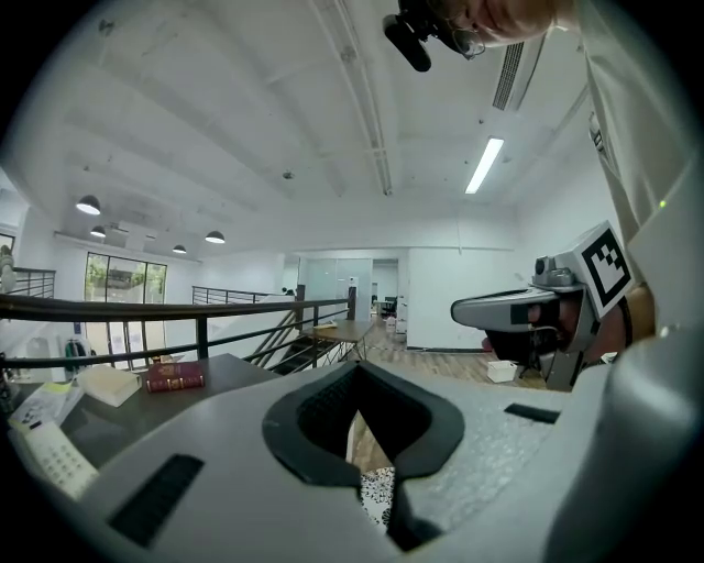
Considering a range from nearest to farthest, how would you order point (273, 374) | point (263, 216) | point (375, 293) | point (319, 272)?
1. point (273, 374)
2. point (263, 216)
3. point (319, 272)
4. point (375, 293)

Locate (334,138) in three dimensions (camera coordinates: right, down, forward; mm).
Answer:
(-285, -2383, 2281)

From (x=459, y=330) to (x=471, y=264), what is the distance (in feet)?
4.508

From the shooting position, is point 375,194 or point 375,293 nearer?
point 375,194

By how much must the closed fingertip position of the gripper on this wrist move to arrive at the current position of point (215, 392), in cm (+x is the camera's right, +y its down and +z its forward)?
(-50.6, 35.8, 32.0)

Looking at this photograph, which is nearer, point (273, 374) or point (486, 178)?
point (273, 374)

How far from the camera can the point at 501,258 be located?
2.769m

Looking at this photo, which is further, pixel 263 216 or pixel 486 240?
pixel 263 216

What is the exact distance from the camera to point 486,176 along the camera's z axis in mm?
2338

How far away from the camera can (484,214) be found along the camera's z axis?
9.594 ft

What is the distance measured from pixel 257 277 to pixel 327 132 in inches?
170.14

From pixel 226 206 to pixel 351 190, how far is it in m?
3.764

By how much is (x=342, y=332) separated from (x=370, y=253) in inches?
159.02

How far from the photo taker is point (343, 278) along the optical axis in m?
5.596

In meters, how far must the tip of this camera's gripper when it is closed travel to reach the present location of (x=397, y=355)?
3.236

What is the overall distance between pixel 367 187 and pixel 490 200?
279.6 cm

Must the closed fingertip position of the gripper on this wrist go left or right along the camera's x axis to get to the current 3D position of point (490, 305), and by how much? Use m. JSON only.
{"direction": "right", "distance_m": 0.119}

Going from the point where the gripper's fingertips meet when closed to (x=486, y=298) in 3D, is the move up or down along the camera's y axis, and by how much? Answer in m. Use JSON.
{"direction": "up", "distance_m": 0.034}

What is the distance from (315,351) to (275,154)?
3547 millimetres

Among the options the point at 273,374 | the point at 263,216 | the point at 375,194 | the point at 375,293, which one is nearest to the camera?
the point at 273,374

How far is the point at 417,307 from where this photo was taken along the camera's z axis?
10.721 feet

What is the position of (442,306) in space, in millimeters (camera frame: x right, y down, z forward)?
(1847, 550, 3103)

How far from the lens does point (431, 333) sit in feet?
10.209

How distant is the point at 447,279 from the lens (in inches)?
122.77

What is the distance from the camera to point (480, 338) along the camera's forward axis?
9.059ft

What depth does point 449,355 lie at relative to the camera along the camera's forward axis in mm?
2785

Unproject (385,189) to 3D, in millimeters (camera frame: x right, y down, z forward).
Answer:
(739, -1976, 3346)
